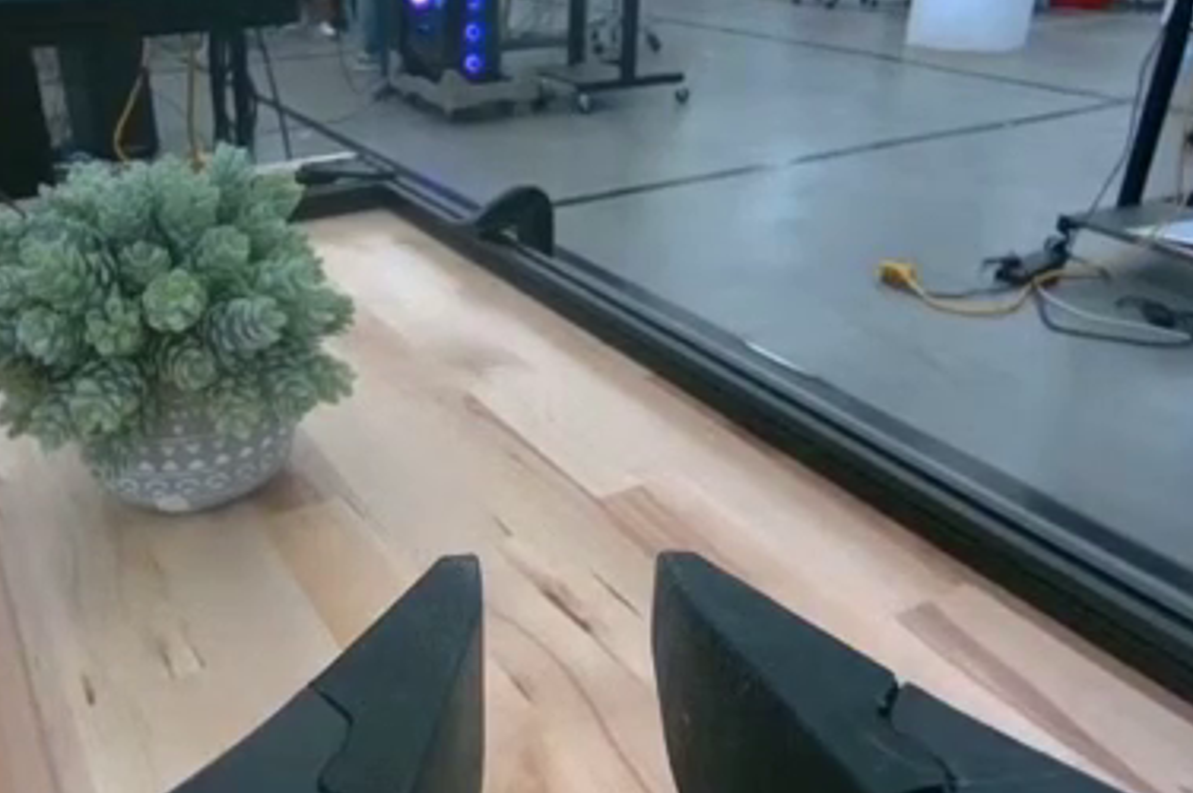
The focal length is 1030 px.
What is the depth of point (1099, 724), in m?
0.322
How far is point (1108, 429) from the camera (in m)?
2.148
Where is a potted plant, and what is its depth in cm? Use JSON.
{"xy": [144, 309], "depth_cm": 35.3}
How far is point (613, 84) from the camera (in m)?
4.691
